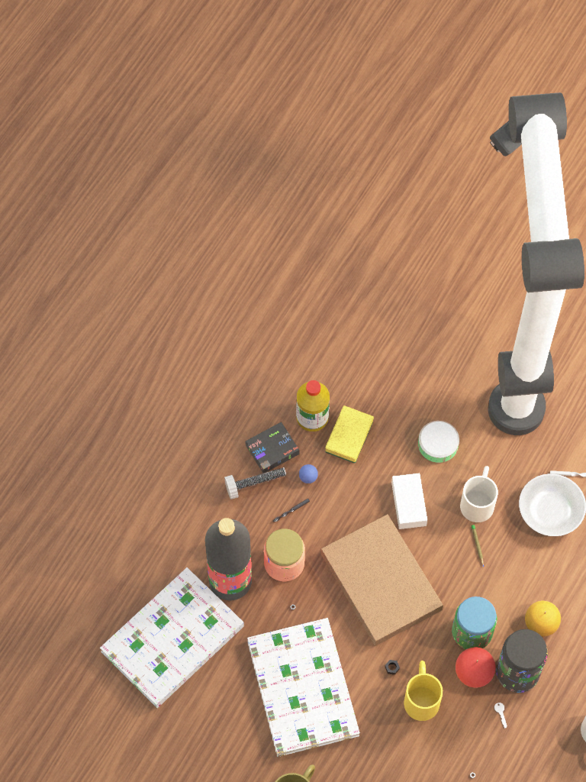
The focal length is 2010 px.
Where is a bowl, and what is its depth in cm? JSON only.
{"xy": [552, 505], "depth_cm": 419.1}
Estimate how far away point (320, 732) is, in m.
3.966
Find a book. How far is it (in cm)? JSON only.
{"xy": [303, 687], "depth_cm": 400.4}
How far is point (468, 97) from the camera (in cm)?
461.6
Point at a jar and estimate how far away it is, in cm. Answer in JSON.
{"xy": [284, 555], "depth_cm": 403.9}
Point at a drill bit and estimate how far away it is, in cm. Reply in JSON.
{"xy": [292, 509], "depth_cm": 418.2}
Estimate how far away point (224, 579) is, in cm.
398.9
